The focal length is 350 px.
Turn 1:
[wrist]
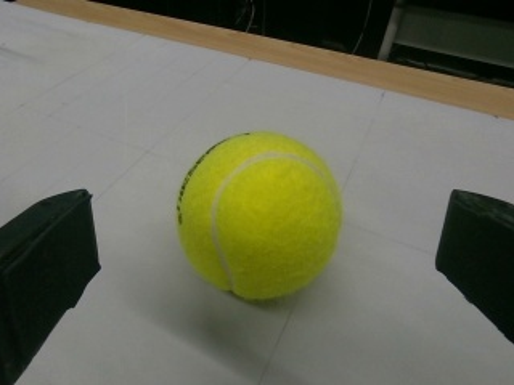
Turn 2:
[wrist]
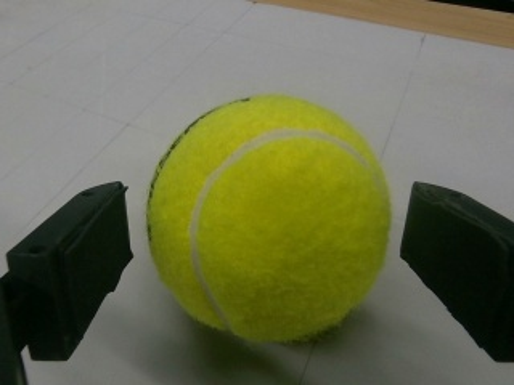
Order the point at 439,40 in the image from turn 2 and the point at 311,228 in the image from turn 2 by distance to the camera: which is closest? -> The point at 311,228 in the image from turn 2 is the nearer one.
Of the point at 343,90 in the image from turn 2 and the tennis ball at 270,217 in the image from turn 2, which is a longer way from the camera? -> The point at 343,90 in the image from turn 2 is the more distant one.
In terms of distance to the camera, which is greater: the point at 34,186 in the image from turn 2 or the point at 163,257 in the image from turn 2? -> The farther one is the point at 34,186 in the image from turn 2.
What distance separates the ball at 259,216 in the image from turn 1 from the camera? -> 11.1 cm or so.
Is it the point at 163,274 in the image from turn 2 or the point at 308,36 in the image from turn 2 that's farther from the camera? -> Looks like the point at 308,36 in the image from turn 2.
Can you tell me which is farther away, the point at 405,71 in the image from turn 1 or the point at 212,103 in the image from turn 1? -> I'd go with the point at 405,71 in the image from turn 1.
